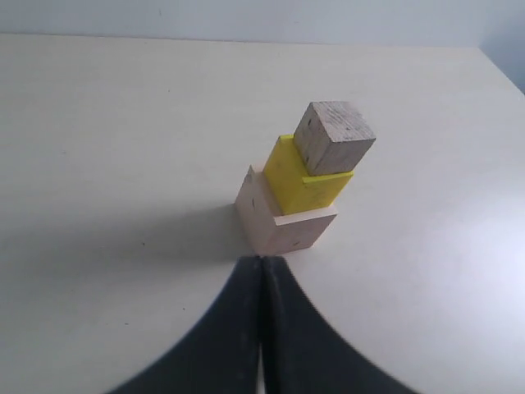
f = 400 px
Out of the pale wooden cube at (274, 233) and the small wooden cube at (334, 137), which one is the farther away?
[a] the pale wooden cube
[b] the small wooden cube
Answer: a
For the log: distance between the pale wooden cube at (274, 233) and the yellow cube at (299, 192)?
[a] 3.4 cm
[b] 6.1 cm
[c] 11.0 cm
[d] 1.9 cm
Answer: b
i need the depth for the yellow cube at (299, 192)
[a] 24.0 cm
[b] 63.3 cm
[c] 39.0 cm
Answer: c
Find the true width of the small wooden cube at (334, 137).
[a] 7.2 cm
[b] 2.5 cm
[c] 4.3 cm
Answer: a
